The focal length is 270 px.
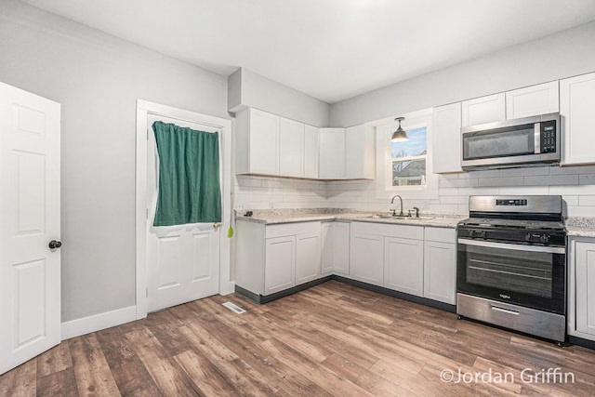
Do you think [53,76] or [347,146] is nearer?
[53,76]

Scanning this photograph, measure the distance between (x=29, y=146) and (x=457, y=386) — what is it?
3482 mm

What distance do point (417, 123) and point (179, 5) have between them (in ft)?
10.6

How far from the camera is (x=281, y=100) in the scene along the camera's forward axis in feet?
12.5

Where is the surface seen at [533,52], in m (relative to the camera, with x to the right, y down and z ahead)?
(2.38, -1.48, 2.72)

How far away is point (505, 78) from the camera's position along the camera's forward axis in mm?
2873

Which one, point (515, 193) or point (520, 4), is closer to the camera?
point (520, 4)

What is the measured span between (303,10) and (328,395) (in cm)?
288

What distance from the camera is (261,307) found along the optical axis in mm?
3045

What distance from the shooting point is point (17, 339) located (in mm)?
1948

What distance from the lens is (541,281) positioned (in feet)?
7.65

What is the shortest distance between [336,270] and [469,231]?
187 centimetres

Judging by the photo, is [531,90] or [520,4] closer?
[520,4]

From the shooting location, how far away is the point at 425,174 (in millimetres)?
3816

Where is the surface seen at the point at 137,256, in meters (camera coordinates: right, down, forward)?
(-1.65, 0.59, 2.77)

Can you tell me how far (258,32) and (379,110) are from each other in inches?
82.1

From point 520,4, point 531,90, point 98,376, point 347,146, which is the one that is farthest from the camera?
point 347,146

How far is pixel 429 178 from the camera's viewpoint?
3709mm

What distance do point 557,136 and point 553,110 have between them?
29 centimetres

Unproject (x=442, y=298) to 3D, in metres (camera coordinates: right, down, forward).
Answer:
(1.58, 1.09, 2.92)

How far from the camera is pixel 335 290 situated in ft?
11.8

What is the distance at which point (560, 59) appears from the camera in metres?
2.59

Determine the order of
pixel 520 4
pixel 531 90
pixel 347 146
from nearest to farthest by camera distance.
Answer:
pixel 520 4, pixel 531 90, pixel 347 146
